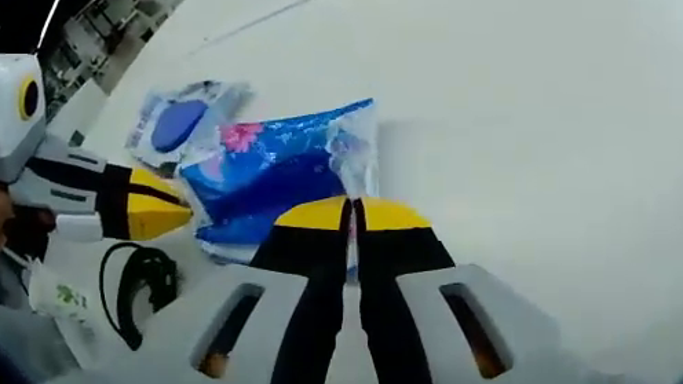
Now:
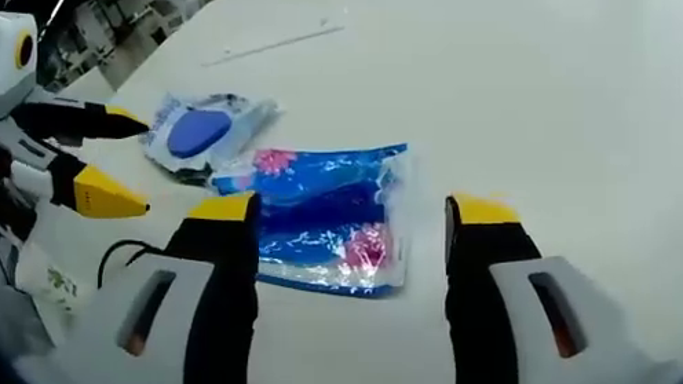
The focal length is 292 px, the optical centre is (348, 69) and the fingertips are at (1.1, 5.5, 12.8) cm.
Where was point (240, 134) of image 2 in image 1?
[214, 119]
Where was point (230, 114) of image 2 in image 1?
[206, 101]
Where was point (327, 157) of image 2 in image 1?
[291, 125]
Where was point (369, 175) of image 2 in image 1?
[317, 142]
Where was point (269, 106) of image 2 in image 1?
[241, 88]
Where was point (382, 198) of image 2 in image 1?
[335, 166]
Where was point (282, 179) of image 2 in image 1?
[251, 155]
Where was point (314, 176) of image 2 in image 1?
[278, 148]
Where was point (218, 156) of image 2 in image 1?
[193, 144]
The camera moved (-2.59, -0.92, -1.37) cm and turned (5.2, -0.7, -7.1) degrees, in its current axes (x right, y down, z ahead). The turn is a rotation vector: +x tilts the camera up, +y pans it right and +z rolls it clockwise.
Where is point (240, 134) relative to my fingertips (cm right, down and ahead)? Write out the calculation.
Same point in image 1: (214, 119)
Lens distortion: too large to triangulate
Depth ~ 27.6 cm
Right of the camera ~ -11.0 cm
Down from the camera ~ 6.6 cm
Offset = (right, down, depth) - fingertips = (-11.0, 6.6, 27.6) - (1.1, 5.5, 12.8) = (-12.1, 1.1, 14.8) cm
Is that point where the fingertips would close? no
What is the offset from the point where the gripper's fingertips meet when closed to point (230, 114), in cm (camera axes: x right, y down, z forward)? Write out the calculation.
Same point in image 1: (206, 101)
Lens distortion: too large to triangulate
Depth ~ 31.6 cm
Right of the camera ~ -13.7 cm
Down from the camera ~ 5.2 cm
Offset = (right, down, depth) - fingertips = (-13.7, 5.2, 31.6) - (1.1, 5.5, 12.8) = (-14.8, -0.3, 18.8) cm
Is that point where the fingertips would close? no
